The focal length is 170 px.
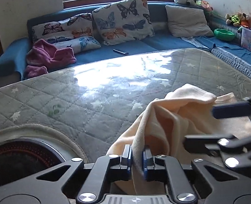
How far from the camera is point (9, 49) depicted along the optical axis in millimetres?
1100

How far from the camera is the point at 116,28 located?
1.579 m

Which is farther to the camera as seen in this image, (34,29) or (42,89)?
(34,29)

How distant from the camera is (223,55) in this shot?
133.9 centimetres

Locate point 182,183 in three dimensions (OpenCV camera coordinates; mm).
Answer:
(26, 38, 69)

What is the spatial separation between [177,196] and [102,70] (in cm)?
38.8

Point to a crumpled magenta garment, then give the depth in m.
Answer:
[49, 56], 1.177 m

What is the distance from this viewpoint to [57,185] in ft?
0.218

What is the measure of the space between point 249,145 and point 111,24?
167.5cm

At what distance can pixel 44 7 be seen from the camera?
1413mm

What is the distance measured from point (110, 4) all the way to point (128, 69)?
139.6cm

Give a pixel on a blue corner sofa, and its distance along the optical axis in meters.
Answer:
(154, 43), 1.551 meters

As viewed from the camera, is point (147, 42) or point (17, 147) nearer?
point (17, 147)

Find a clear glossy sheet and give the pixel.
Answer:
(90, 93)

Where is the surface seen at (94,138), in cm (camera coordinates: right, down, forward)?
(-4.6, 5.4, 24.9)

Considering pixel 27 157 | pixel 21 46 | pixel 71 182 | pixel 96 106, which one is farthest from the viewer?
pixel 21 46

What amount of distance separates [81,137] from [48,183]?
0.618 feet

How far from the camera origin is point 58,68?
45.29 inches

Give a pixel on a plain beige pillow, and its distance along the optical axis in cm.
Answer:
[188, 21], 178.0 cm

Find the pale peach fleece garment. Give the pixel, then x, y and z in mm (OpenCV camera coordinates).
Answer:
(172, 120), at (49, 19, 173)

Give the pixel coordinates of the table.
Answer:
[94, 114]

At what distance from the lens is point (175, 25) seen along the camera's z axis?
1.787m

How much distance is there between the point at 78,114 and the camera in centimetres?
29.5
